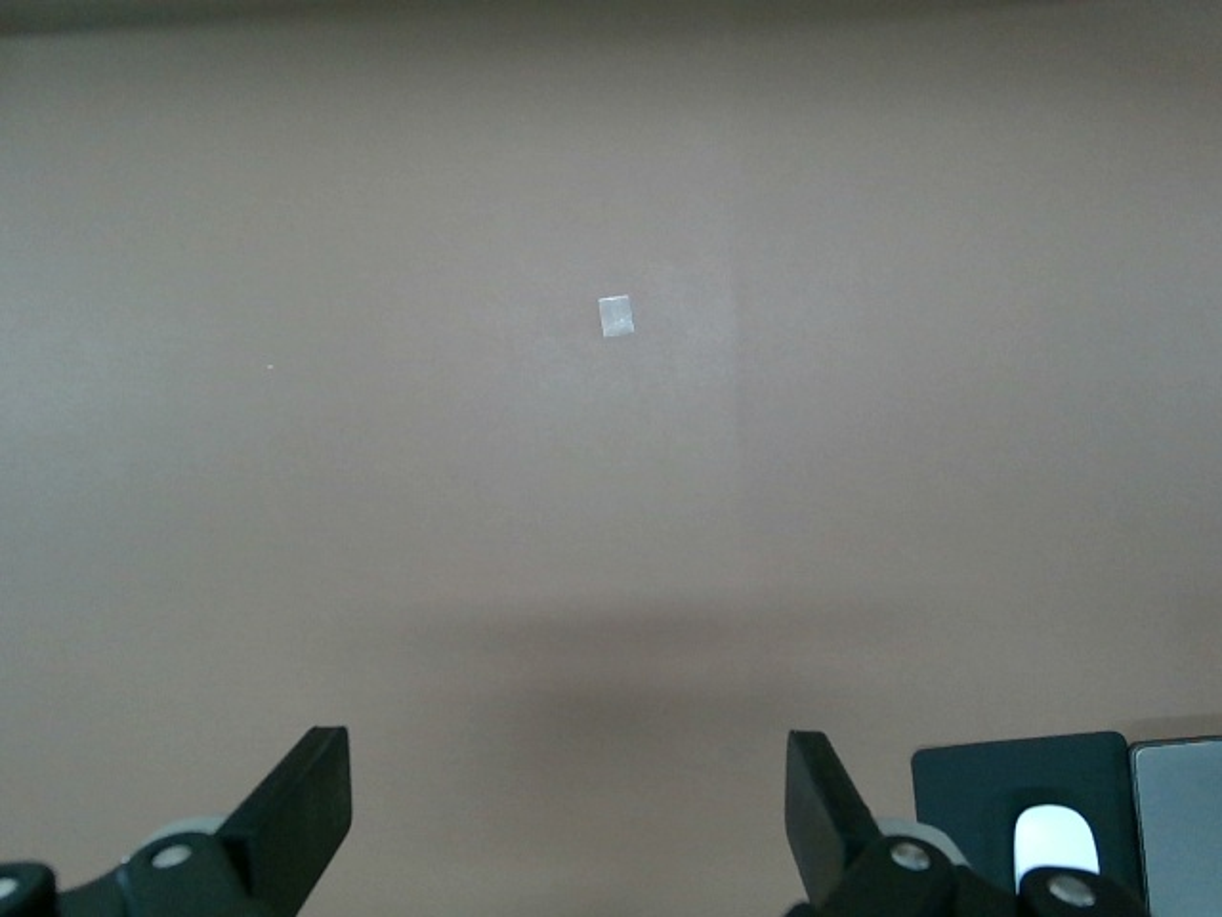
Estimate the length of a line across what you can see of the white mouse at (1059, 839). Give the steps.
True size ≈ 5.6 cm
Opposite edges: (1015, 848), (1092, 834)
Apparent size = √((1092 - 1015)² + (848 - 834)²) = 78 px
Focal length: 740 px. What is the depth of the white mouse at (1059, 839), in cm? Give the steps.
Depth = focal length × true size / apparent size = 740 × 5.6 / 78 = 53.1 cm
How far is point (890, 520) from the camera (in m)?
0.57
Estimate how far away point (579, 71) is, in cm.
56.8
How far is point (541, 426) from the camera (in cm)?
57.9
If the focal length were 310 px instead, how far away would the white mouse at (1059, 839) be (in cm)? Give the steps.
Depth = focal length × true size / apparent size = 310 × 5.6 / 78 = 22.3 cm
